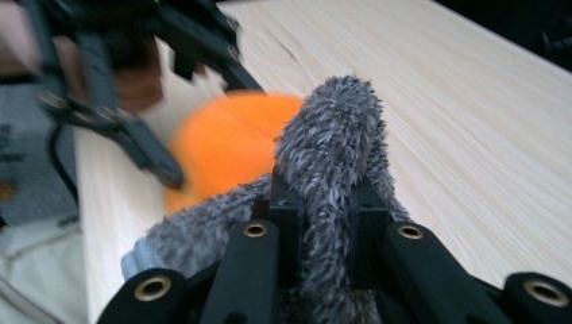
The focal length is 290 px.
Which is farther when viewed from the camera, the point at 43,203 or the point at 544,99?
the point at 43,203

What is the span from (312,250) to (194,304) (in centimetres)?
3.0

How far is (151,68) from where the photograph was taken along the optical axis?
7.88 inches

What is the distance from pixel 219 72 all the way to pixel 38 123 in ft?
4.888

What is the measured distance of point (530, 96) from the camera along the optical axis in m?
0.362

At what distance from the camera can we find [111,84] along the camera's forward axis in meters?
0.144

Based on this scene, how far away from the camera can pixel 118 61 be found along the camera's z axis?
183 millimetres

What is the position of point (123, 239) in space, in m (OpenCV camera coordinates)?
(-0.121, 0.058, 0.217)

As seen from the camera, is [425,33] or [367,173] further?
[425,33]

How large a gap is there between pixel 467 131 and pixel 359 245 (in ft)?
0.998

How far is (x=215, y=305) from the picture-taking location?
0.153 feet

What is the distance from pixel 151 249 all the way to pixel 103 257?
0.507 feet

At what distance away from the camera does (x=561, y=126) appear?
32.6cm

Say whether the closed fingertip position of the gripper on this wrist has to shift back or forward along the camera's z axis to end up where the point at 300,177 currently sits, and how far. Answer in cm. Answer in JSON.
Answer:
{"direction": "back", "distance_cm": 3.1}

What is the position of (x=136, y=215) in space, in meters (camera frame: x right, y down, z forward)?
(-0.118, 0.042, 0.231)

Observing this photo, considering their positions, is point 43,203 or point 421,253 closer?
point 421,253

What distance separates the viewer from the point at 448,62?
1.326 ft

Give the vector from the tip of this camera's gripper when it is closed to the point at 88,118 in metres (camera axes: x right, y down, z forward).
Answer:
(-0.102, -0.027, 0.025)

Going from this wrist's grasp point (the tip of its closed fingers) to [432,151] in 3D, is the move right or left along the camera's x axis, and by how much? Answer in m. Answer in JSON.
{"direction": "right", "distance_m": 0.137}

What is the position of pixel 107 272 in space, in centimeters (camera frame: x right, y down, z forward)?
(-12.4, 7.6, 20.1)

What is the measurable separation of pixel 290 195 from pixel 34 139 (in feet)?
4.998

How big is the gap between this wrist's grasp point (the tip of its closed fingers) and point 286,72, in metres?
0.284

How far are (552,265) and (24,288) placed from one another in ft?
1.493

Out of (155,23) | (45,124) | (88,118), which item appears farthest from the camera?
(45,124)

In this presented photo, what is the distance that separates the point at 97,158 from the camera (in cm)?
26.6

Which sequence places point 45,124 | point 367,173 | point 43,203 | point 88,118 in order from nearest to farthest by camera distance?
point 367,173, point 88,118, point 43,203, point 45,124

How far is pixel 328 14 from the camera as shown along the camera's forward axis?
485 mm
